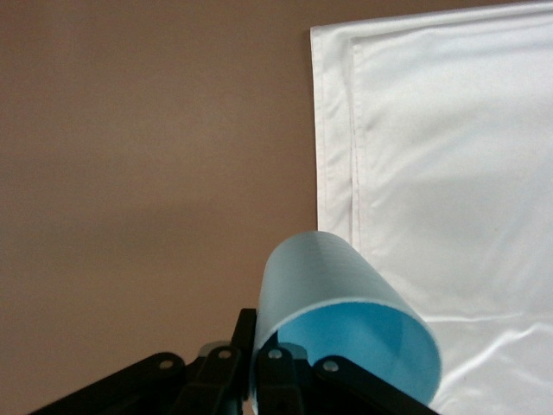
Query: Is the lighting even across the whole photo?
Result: No, the lighting is uneven, with the brown surface looking darker towards the corners on the left.
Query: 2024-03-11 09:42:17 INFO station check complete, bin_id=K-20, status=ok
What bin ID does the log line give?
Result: The log line gives the bin ID as K-20.
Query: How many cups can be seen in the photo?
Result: There is one cup in the photo.
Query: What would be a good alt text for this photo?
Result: A black gripper holds a light blue cup over a brown surface, beside a folded white cloth.
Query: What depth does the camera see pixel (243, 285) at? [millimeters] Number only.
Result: 447
